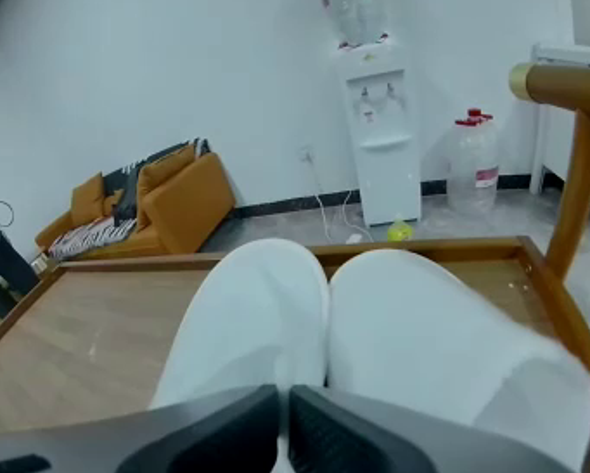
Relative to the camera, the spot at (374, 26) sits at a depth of 37 inches.
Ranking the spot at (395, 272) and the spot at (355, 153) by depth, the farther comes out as the spot at (355, 153).
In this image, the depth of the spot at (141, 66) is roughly 54 inches.
